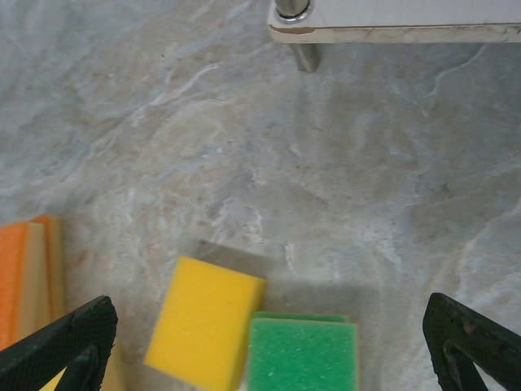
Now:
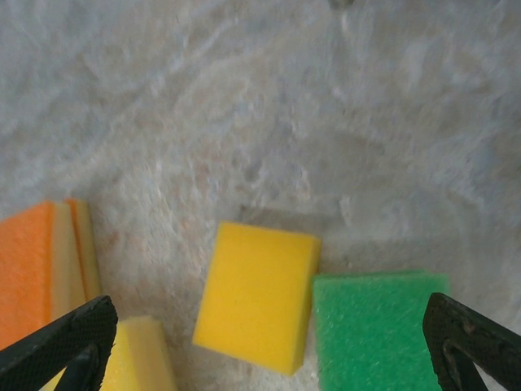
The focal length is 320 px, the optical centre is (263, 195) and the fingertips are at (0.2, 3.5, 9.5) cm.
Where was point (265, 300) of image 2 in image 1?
[210, 330]
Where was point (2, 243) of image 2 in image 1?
out of view
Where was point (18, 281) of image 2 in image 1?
out of view
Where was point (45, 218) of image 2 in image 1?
[19, 237]
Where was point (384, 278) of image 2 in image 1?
[307, 323]
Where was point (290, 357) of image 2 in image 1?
[227, 382]
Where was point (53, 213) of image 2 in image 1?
[27, 233]
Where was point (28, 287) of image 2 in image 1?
out of view
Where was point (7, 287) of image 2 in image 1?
out of view
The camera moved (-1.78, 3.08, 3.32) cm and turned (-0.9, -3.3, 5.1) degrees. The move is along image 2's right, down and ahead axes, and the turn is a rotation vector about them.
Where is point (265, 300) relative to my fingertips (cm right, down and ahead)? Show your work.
In image 1: (210, 330)
Lens distortion: small
Without the rotation = (210, 330) rotated by (0.9, 3.3, -5.1) degrees = (241, 327)
Parallax in y = 327 - 300 = 27 px
Pixels from centre = 327 - 195 = 132 px
Depth = (focal length · move down - pixels from centre · move ahead) / parallax = (320 · 3.08 - 132 · 3.32) / 27 = (985.6 - 438.24) / 27 = 547.36 / 27 = 20.3 cm
Right of the camera = (x - centre x) · depth / focal length = (265 - 263) · 20.3 / 320 = 0.1 cm
Down from the camera = (y - centre y) · depth / focal length = (300 - 195) · 20.3 / 320 = 6.7 cm
Offset = (right, down, depth) - fingertips = (0.1, 6.7, 20.3) - (0.2, 3.5, 9.5) = (-0.1, 3.2, 10.8) cm
Would the fingertips close on that exact spot? no
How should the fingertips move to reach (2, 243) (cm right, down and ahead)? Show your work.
In image 1: out of view, so can't triangulate
Estimated depth ≈ 25.1 cm
Right of the camera ≈ -20.8 cm
Down from the camera ≈ 3.8 cm
Offset = (right, down, depth) - fingertips = (-20.8, 3.8, 25.1) - (0.2, 3.5, 9.5) = (-21.0, 0.3, 15.6) cm
Would the fingertips close on that exact spot? no
